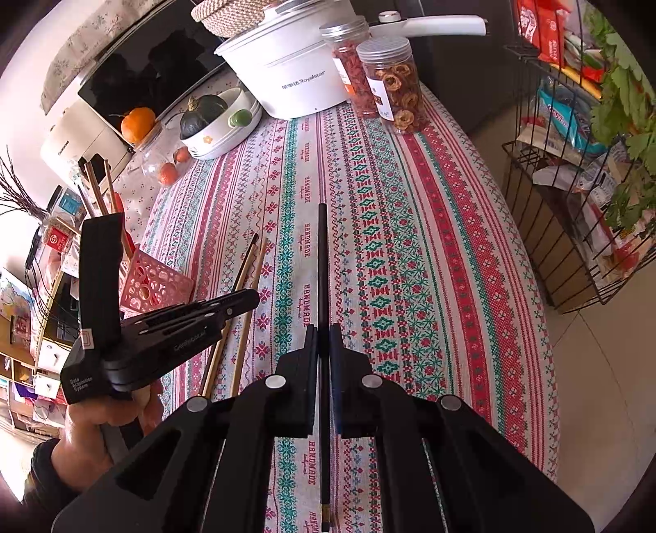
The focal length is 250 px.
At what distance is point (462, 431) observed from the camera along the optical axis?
2.03 inches

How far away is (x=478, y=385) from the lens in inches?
5.63

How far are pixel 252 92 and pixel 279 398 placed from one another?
1.455ft

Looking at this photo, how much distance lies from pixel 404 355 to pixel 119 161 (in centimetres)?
80.8

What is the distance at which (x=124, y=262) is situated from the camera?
0.21 metres

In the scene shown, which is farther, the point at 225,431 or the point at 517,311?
the point at 517,311

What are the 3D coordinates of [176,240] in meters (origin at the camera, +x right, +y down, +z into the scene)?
(-0.242, -0.051, 0.365)

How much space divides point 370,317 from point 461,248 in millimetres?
97

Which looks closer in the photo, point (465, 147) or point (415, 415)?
point (415, 415)

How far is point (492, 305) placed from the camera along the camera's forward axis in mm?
160

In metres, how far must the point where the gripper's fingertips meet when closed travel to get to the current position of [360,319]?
0.08

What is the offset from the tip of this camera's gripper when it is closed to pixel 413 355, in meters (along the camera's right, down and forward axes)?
(0.067, 0.028, 0.047)

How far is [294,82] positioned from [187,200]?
0.910 feet

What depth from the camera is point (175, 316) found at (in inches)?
7.56

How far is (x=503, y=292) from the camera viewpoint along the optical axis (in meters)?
0.16

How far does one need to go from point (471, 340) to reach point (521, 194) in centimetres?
33.8

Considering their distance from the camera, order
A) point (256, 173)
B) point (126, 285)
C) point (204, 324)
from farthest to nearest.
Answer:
point (256, 173) > point (126, 285) > point (204, 324)

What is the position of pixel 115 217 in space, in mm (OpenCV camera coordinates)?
(-120, -31, 107)

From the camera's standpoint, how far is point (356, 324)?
20.5cm

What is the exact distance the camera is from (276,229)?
0.28m

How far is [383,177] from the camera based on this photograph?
25.5 centimetres

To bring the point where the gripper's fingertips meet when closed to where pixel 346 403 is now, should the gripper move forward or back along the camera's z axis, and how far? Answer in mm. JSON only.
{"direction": "back", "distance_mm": 59}

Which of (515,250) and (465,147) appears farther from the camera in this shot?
(465,147)

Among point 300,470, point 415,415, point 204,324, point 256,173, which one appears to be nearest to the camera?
point 415,415

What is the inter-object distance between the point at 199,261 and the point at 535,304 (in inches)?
15.09

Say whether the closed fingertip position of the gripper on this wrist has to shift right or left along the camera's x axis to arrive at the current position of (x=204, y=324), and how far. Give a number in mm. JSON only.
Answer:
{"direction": "left", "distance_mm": 75}

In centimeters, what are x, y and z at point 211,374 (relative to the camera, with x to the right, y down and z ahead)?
(-11.9, 11.0, 23.5)
